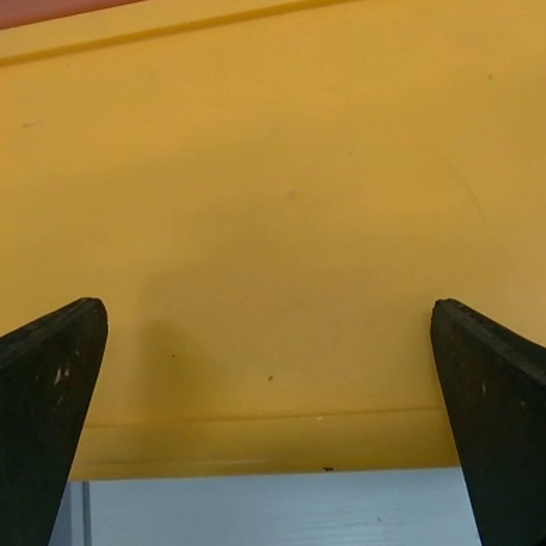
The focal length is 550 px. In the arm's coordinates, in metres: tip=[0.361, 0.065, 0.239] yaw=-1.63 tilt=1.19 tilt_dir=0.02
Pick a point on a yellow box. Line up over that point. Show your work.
Yellow box: at (271, 164)
Spot straight below the gripper: (279, 319)
Error right in the image ≈ -0.002 m
Error up in the image ≈ 0.050 m
Image right, in the arm's axes = (cos(yaw), sin(yaw)) = (cos(-1.63), sin(-1.63)) = (-0.059, -0.998)
Image up, in the arm's axes = (-sin(yaw), cos(yaw)) = (0.998, -0.059)
Move = error right × image right + error up × image up = -0.002 × (-0.059, -0.998) + 0.050 × (0.998, -0.059) = (0.050, -0.001) m
Target = tip + move = (0.361, 0.065) + (0.050, -0.001) = (0.411, 0.064) m
Length of the move = √(0.050² + (-0.001)²) = 0.050 m
Already lined up (within 0.02 m)? 0.050 ≥ 0.02, so no
